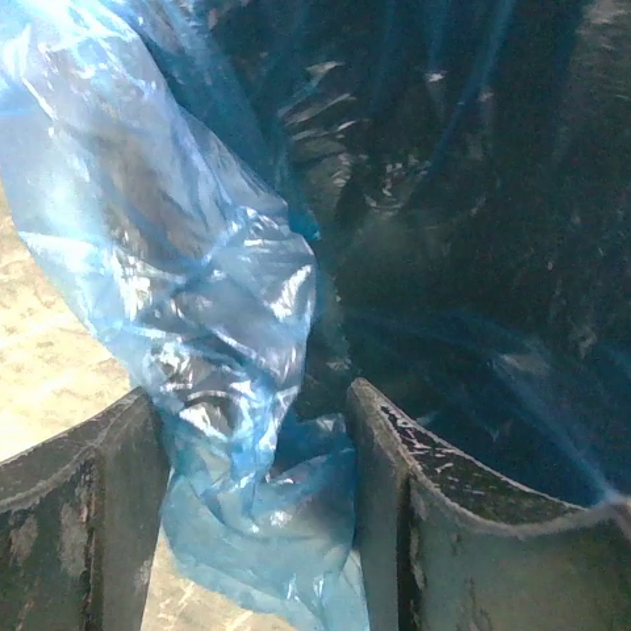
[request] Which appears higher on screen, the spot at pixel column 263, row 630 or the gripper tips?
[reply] the gripper tips
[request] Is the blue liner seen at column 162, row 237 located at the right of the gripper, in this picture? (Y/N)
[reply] N
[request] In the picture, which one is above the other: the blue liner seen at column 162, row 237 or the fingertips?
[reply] the blue liner seen at column 162, row 237
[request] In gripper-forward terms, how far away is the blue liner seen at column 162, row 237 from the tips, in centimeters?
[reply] 0.9 cm
